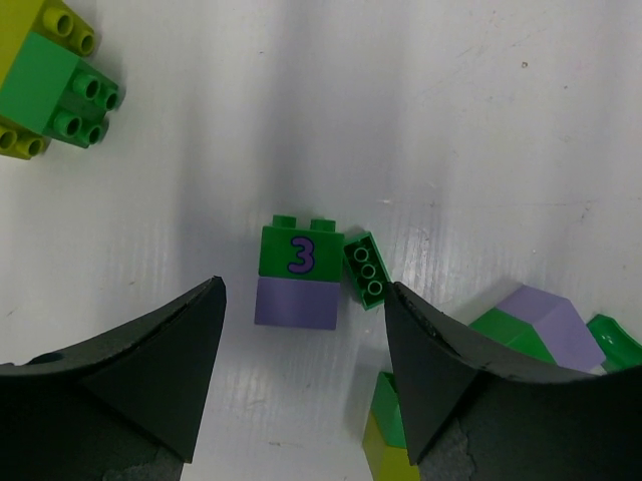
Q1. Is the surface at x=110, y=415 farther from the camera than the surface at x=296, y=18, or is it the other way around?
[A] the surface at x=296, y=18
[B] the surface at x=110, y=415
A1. A

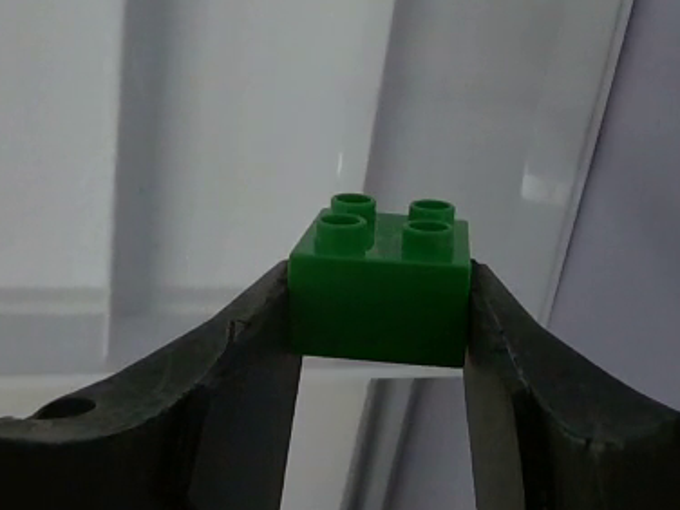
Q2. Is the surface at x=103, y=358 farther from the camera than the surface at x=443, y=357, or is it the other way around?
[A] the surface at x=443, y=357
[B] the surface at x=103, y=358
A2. B

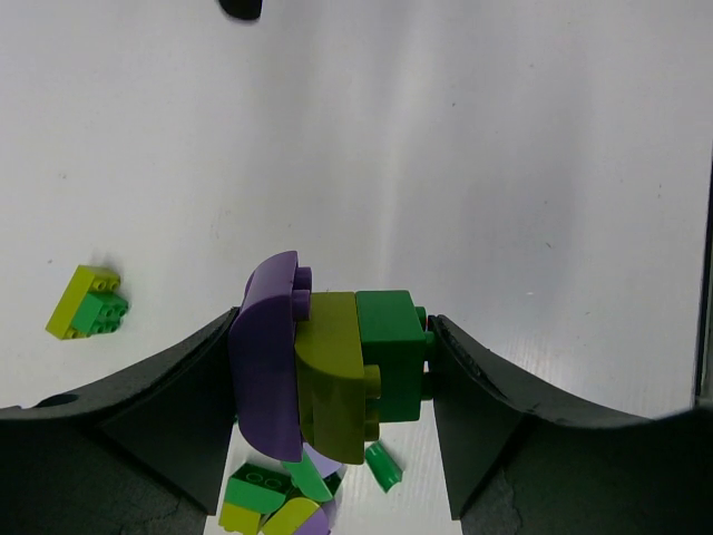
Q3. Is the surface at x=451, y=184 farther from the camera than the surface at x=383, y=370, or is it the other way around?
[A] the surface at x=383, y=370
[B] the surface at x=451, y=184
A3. B

